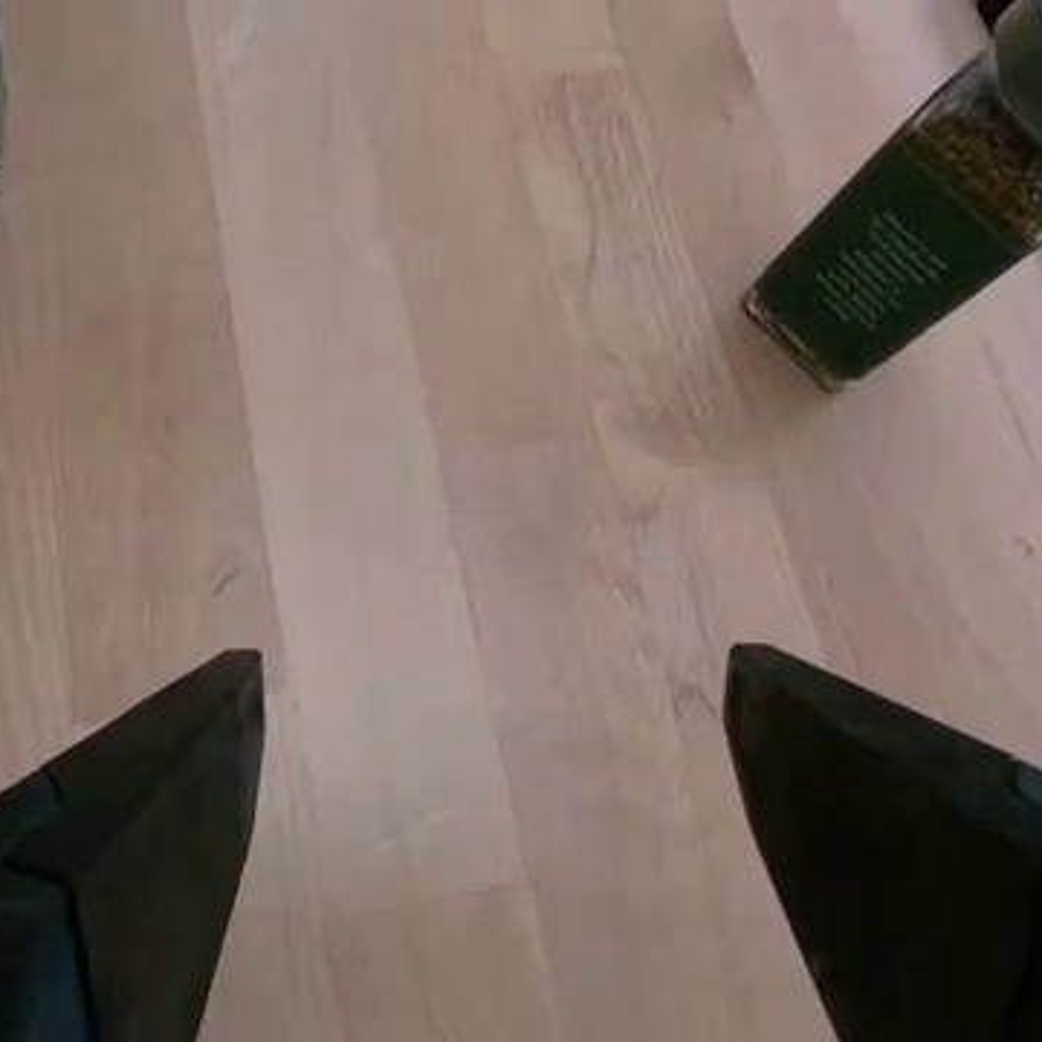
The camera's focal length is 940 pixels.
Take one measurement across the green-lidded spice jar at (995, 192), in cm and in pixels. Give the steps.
Real span ≈ 4.1 cm
Endpoints: (926, 101), (1036, 246)
Span in the image = √((1036 − 926)² + (246 − 101)²) = 182 px
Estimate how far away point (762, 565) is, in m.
0.25
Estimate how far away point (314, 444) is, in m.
0.24
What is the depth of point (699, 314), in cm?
27.7
